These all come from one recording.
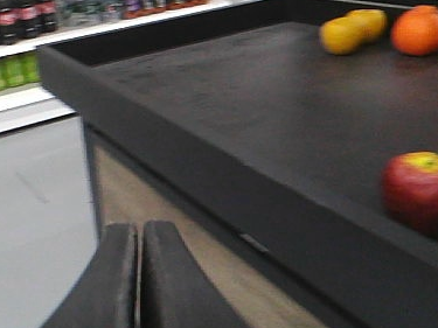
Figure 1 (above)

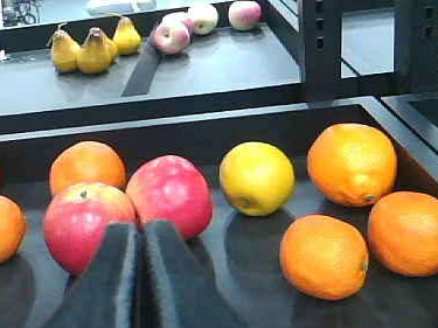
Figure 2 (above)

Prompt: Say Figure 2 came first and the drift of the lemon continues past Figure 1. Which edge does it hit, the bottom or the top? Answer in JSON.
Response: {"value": "the top"}

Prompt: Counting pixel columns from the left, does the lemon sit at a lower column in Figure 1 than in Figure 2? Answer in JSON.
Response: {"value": "no"}

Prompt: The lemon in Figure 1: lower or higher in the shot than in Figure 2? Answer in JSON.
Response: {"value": "higher"}

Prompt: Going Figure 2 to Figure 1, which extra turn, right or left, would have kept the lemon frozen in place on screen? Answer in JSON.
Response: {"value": "right"}

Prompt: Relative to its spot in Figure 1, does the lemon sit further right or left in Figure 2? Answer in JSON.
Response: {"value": "left"}

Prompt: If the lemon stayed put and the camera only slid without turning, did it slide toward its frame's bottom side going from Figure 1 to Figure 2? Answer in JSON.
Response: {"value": "no"}

